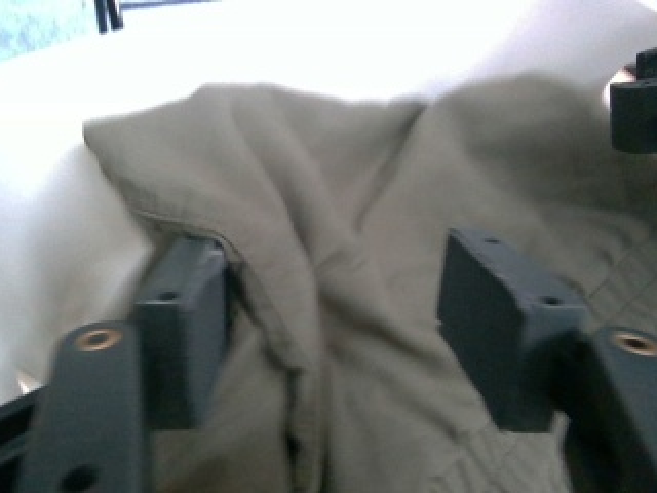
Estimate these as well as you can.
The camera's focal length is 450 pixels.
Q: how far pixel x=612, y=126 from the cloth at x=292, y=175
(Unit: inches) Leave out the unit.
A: 4.5
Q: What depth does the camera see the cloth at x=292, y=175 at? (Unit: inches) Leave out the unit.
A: 6.7
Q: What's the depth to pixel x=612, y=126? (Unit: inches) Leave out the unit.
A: 6.4
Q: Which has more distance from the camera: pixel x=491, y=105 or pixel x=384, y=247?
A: pixel x=491, y=105
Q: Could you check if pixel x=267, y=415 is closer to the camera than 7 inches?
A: Yes.
